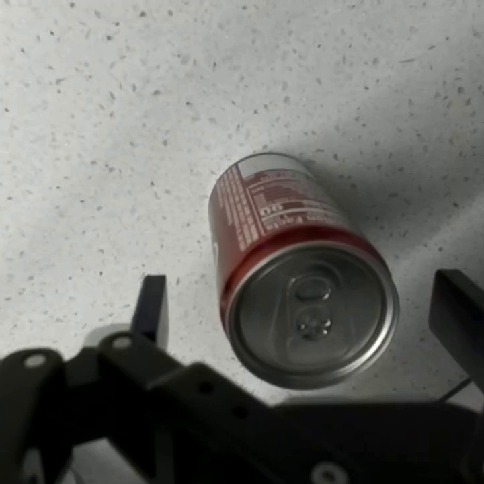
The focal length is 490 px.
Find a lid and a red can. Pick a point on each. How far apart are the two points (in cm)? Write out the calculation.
Lid: at (312, 320), depth ≈ 15.3 cm
Red can: at (306, 284), depth ≈ 14.9 cm
Offset across the image ≈ 1.2 cm
Depth offset = 15.3 − 14.9 = 0.4 cm
Distance = √(offset across the image² + depth offset²) = √(1.2² + 0.4²) = 1.3 cm
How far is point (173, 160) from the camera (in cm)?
23.4
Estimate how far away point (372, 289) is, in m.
0.15
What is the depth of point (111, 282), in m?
0.26
